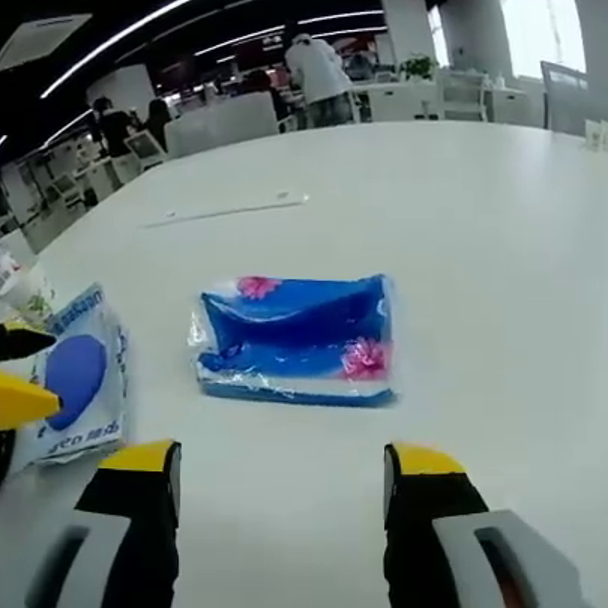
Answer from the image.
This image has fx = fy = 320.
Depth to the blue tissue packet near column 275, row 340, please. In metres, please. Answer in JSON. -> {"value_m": 0.211}
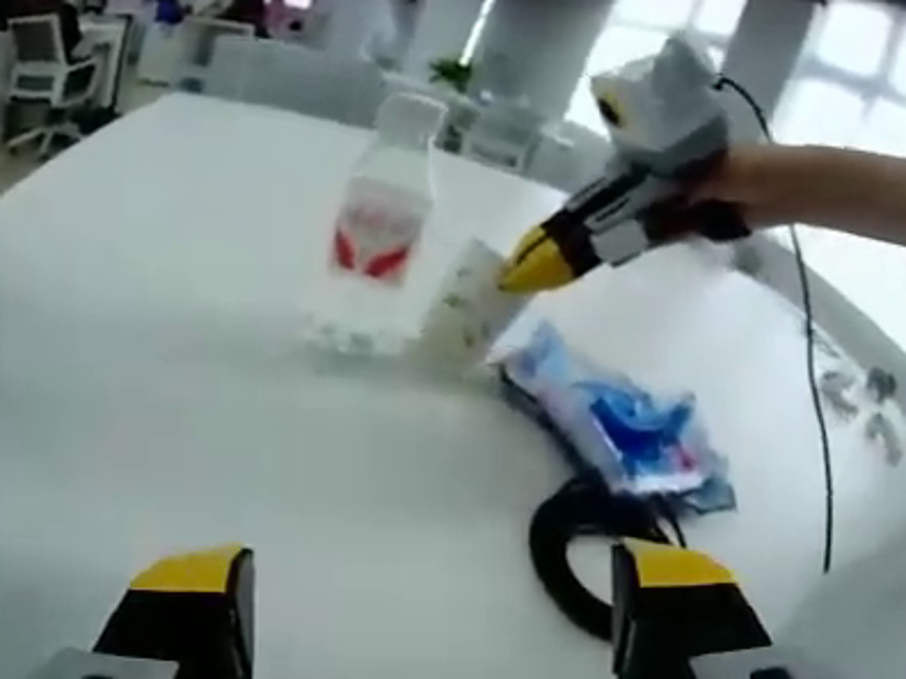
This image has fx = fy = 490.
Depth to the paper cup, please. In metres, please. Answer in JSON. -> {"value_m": 0.333}
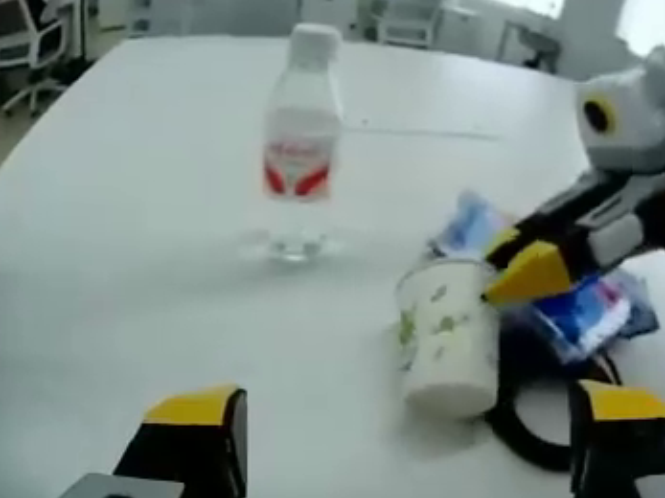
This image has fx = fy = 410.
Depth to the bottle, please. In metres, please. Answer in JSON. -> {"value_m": 0.248}
